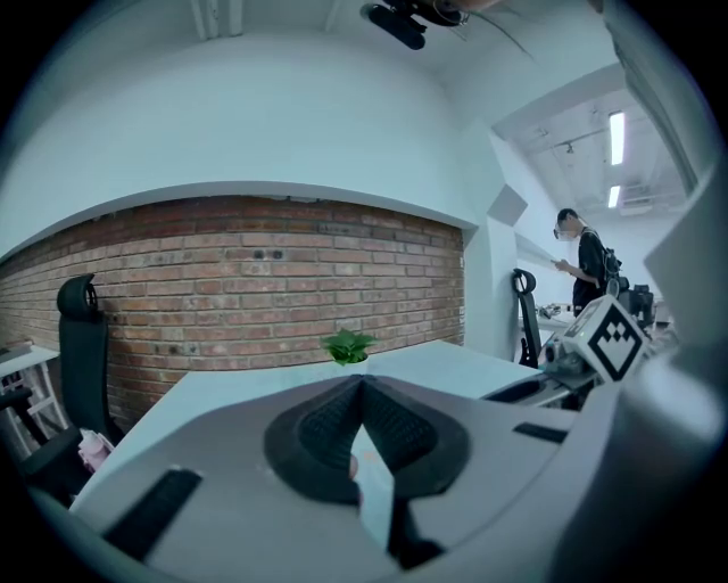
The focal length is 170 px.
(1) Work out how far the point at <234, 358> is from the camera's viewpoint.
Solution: Around 54.2cm.
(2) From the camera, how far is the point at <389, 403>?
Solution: Around 7.2cm.
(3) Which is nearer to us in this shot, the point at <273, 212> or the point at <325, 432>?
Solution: The point at <325, 432>.
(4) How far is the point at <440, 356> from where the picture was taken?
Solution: Around 68.8cm.
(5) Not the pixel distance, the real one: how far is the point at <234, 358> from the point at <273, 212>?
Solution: Around 58.6cm.
